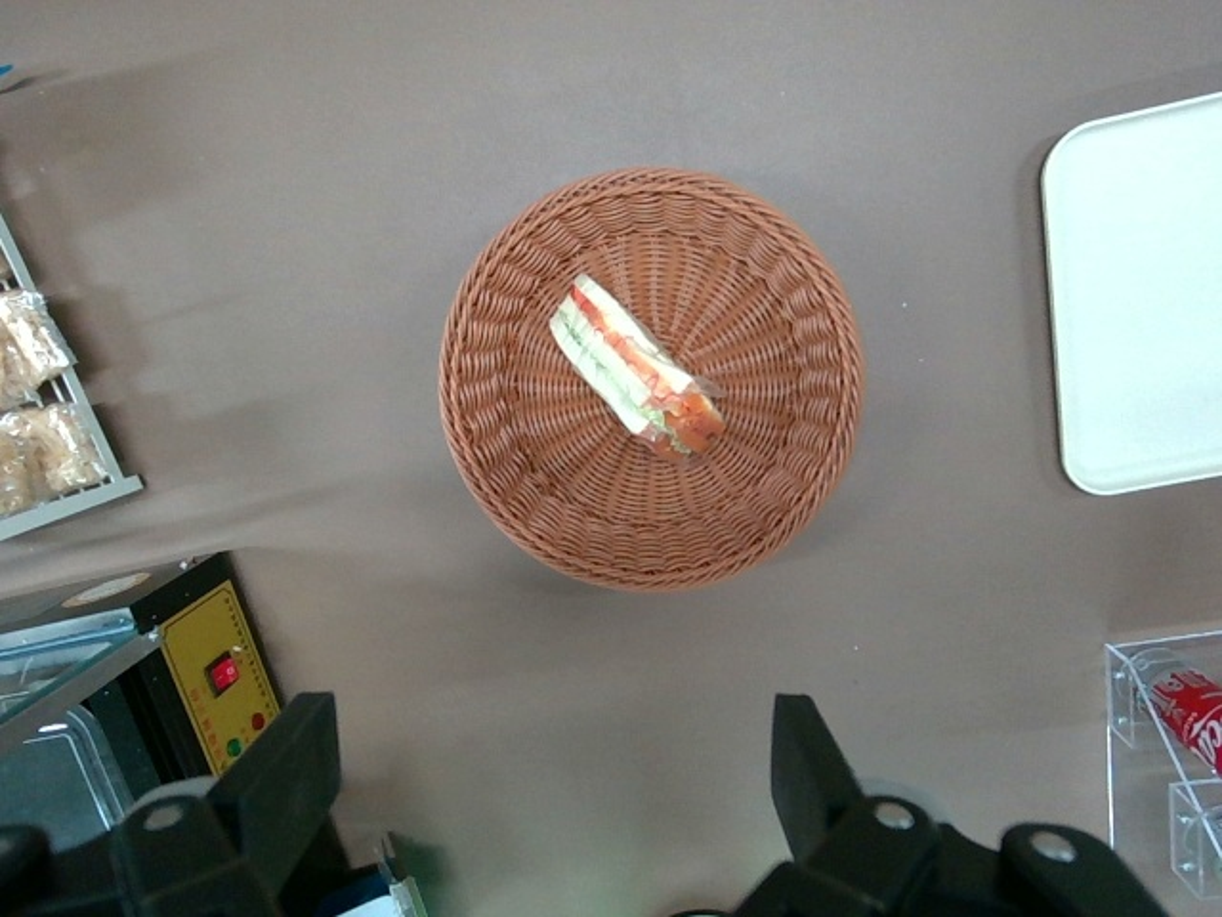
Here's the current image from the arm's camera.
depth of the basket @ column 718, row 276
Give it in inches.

21.1

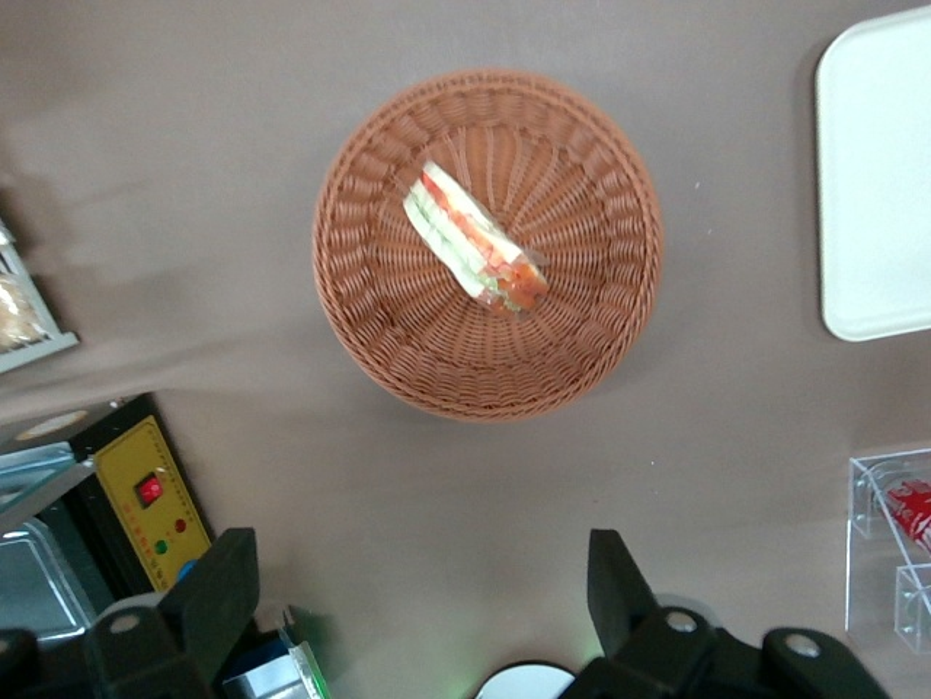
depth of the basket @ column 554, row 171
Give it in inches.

19.3

